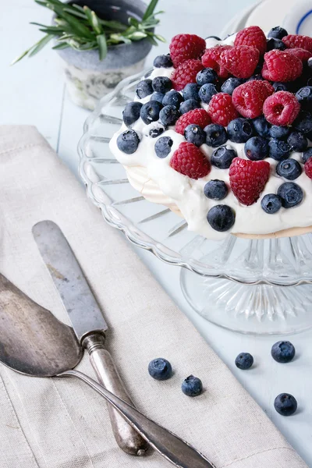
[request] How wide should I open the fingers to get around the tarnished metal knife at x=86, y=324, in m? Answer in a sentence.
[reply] Edge to edge, the tarnished metal knife at x=86, y=324 spans 0.020 metres.
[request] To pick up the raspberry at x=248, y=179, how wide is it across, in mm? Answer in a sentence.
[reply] Side to side, the width of the raspberry at x=248, y=179 is about 22 millimetres.
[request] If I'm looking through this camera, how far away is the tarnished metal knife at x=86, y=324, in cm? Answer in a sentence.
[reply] Along the camera's viewing axis, the tarnished metal knife at x=86, y=324 is 63.1 centimetres out.
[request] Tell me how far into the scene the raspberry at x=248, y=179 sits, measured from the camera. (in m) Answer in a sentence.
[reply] The raspberry at x=248, y=179 lies at roughly 0.554 metres from the camera.
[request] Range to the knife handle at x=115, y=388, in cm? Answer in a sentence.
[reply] The distance between the lens and the knife handle at x=115, y=388 is 59.4 centimetres.
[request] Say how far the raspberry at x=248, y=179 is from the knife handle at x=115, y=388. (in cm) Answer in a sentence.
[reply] In the real scene, the raspberry at x=248, y=179 and the knife handle at x=115, y=388 are separated by 15.3 centimetres, point to point.
